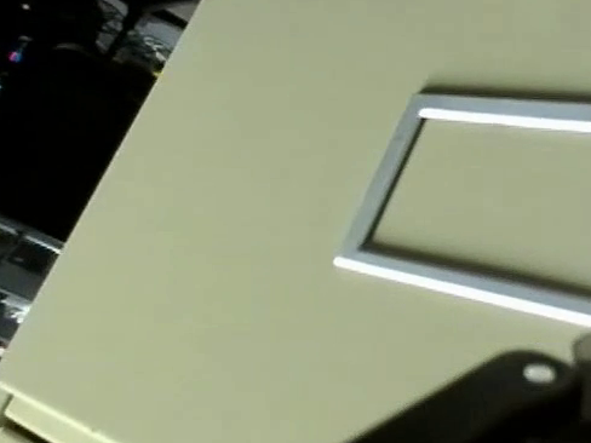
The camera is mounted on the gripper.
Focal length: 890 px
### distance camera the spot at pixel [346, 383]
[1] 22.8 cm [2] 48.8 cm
1

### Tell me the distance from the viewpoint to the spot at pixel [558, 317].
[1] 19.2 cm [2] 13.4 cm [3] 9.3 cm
1

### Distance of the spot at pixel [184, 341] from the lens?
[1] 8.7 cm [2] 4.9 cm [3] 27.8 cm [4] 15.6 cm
3

